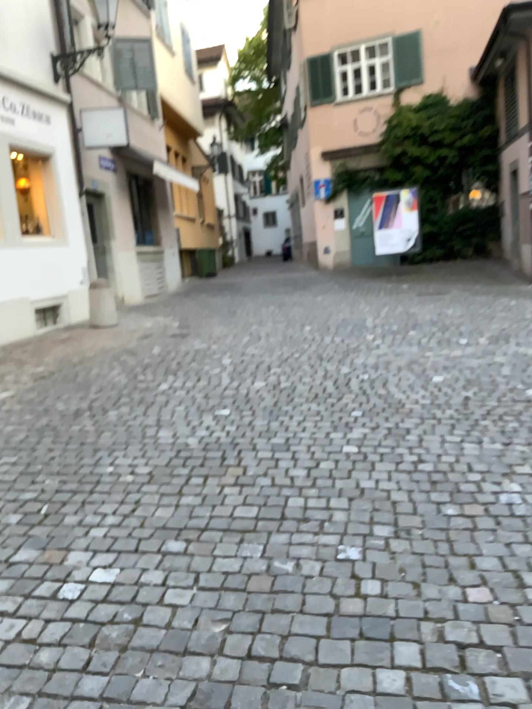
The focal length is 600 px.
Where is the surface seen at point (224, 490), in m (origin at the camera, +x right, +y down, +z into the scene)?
(-0.20, 0.70, 2.93)

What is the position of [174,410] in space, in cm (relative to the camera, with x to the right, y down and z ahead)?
(-63, 44, 420)

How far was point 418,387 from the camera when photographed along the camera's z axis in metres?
4.45

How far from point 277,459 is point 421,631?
1472 millimetres

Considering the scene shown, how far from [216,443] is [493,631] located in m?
1.97

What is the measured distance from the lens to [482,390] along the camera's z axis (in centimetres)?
431

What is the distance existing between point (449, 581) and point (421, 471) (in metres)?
0.96

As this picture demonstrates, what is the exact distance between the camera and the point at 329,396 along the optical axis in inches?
171

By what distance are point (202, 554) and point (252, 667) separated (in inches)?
25.9

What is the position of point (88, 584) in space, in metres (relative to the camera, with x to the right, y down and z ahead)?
(-0.65, 0.88, 2.22)

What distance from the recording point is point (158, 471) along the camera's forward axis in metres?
3.19

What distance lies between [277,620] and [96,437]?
209cm

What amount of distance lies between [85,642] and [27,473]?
1.53 metres

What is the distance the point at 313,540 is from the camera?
2445 mm

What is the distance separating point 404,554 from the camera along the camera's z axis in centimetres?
232

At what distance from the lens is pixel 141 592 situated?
215 cm

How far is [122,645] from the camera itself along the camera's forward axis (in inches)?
74.6

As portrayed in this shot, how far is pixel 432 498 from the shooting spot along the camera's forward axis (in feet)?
9.07
